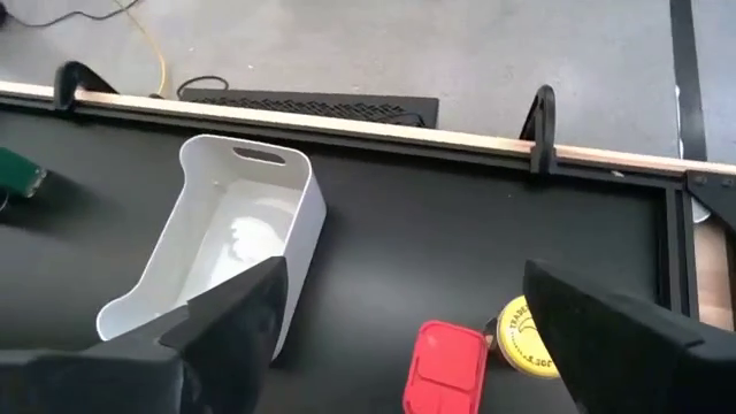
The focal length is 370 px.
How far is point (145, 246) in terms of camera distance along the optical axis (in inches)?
16.31

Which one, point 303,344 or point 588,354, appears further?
point 303,344

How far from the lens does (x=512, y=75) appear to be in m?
1.320

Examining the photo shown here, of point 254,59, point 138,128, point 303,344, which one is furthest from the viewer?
point 254,59

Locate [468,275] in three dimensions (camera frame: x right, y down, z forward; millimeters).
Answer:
(89, 62, 352)

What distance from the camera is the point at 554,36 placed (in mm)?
1362

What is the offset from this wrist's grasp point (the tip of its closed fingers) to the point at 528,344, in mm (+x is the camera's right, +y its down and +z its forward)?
(82, 62, 113)

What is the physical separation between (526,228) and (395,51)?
124.7 cm

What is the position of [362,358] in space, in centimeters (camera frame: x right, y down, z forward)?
(-1.0, 13.5, 33.8)

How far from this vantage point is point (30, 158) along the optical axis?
493mm

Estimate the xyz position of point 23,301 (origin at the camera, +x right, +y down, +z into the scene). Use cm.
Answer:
(-38.8, 10.2, 40.9)

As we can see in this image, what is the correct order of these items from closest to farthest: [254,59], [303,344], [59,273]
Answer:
[303,344] → [59,273] → [254,59]

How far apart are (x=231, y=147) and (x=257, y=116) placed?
89mm

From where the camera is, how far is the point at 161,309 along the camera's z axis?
358 mm

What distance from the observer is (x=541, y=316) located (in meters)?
0.097

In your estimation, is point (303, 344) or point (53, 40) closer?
point (303, 344)

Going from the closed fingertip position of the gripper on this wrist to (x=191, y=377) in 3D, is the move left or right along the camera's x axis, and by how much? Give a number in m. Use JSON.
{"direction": "left", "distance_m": 0.040}

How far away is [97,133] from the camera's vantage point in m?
0.494

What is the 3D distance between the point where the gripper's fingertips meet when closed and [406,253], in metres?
0.263

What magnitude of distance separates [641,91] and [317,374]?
139.6 cm

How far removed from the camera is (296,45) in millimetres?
1503

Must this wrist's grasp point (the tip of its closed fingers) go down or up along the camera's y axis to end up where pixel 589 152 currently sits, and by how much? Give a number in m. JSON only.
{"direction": "up", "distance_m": 0.074}

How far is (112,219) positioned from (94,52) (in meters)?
1.622

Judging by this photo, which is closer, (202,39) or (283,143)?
(283,143)

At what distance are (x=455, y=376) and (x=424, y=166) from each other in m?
0.222

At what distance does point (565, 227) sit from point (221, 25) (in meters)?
1.712

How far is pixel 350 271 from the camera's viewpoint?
37.1 centimetres
